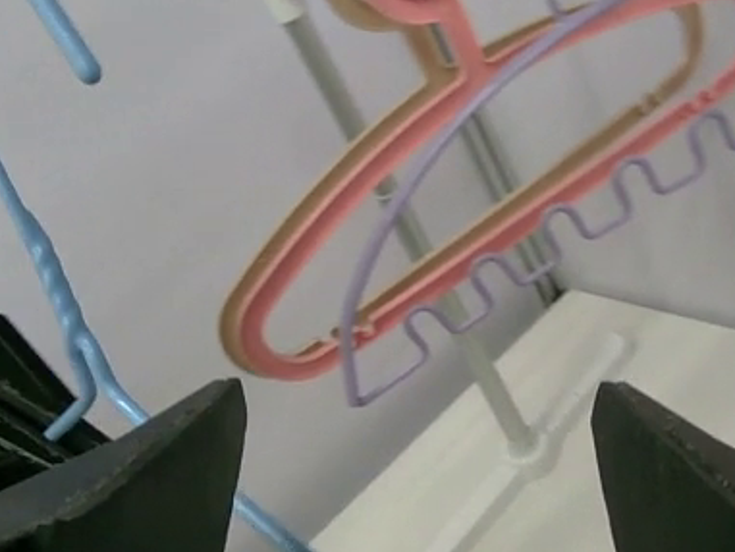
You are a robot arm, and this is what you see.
Comparing how far the point at (390, 417) and the point at (93, 16) are from the camera, the nearer is the point at (93, 16).
In camera coordinates, the point at (267, 485) has a depth of 929 mm.
In the real scene, the point at (390, 417) and the point at (689, 134) are separated by 519 mm, point to point.
Of the point at (4, 392) and the point at (523, 346), the shallower in depth is the point at (4, 392).
Between the point at (689, 134) and the point at (624, 421), the one more in the foreground is the point at (624, 421).
The estimated distance from the point at (624, 421) to the point at (4, 392) is 194 mm.
